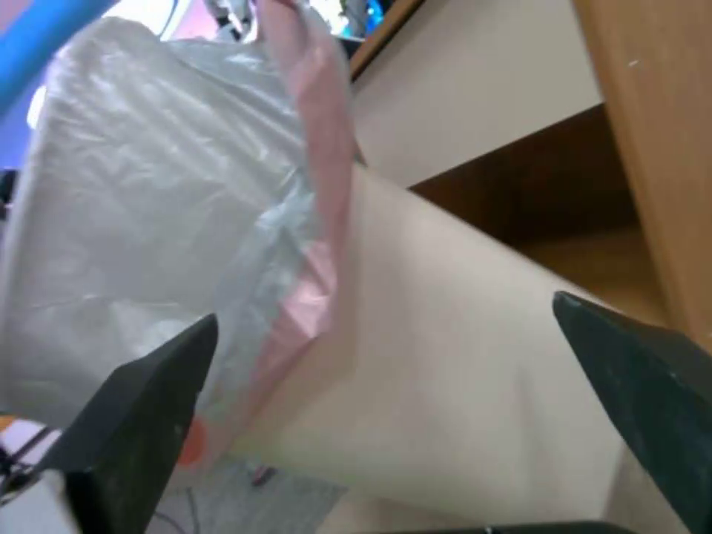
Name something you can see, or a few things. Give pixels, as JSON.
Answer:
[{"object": "rounded trash can", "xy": [460, 356]}]

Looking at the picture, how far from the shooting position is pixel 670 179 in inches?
13.64

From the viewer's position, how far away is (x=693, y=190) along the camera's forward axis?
364 millimetres

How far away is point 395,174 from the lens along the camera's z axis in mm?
589

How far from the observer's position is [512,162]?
2.648 feet

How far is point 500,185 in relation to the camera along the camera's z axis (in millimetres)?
803

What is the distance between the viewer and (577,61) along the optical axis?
0.326m

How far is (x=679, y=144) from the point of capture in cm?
35.5
